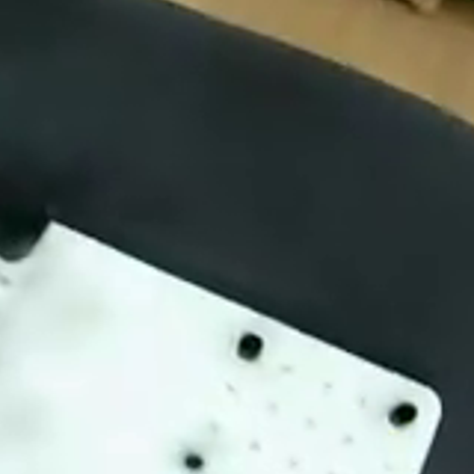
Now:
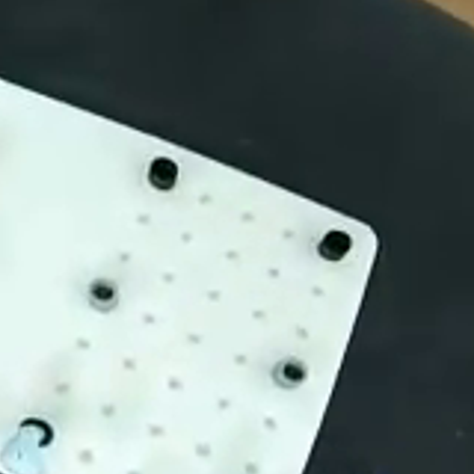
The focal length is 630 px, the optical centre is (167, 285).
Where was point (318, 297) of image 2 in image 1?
[386, 463]
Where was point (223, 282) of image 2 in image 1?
[302, 450]
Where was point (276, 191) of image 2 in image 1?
[353, 360]
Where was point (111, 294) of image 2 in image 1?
[201, 462]
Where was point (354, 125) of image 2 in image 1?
[426, 285]
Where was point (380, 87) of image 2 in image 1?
[453, 242]
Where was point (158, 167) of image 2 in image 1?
[246, 341]
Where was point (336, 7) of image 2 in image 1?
[413, 155]
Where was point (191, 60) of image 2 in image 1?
[275, 220]
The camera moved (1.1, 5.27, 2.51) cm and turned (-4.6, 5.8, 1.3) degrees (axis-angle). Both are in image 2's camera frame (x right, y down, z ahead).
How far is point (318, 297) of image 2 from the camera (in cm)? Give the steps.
Same point in image 1: (386, 463)
Lens distortion: too large to triangulate
Estimated depth ≈ 26.0 cm
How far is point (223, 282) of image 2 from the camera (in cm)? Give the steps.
Same point in image 1: (302, 450)
Lens distortion: too large to triangulate
Estimated depth ≈ 25.9 cm
